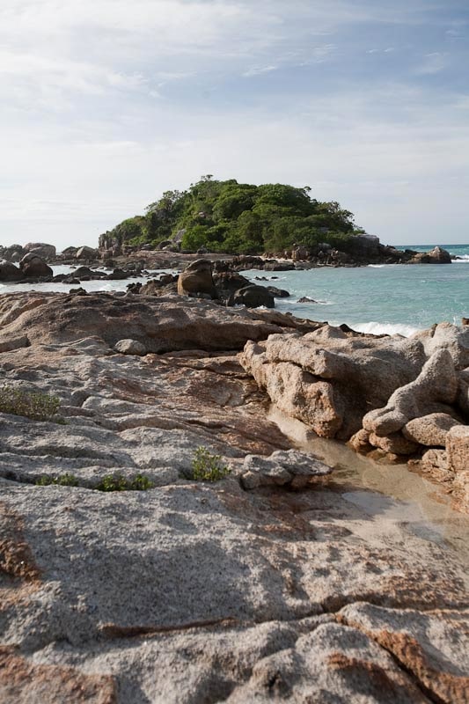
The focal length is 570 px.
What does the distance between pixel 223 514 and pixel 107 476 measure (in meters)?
1.06

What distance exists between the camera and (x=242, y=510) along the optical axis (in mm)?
4828

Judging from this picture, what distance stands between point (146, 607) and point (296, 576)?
1.07m

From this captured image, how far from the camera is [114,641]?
3141 millimetres

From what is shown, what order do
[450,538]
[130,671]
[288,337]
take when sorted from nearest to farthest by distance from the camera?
[130,671] < [450,538] < [288,337]

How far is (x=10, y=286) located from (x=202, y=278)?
61.8 feet

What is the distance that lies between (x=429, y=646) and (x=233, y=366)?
7541 mm

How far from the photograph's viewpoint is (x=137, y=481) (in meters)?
4.95

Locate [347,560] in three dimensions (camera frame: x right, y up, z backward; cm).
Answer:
(83, -153, -417)

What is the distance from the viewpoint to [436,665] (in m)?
3.13

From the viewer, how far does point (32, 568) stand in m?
3.49

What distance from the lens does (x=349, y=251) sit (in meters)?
69.4

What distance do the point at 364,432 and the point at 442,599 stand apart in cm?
348

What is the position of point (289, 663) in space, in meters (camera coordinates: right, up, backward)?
(0.29, -1.66, -3.01)

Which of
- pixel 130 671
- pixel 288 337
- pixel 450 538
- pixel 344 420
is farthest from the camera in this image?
pixel 288 337

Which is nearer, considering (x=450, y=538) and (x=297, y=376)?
(x=450, y=538)

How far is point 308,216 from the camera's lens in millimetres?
79312

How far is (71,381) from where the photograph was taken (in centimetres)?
795

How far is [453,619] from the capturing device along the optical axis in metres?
3.68

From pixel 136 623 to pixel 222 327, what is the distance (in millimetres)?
8960

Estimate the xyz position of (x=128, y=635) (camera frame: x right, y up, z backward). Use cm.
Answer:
(-59, -160, -319)

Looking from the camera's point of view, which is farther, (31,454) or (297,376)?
(297,376)

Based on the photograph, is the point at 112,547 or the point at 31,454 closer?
the point at 112,547
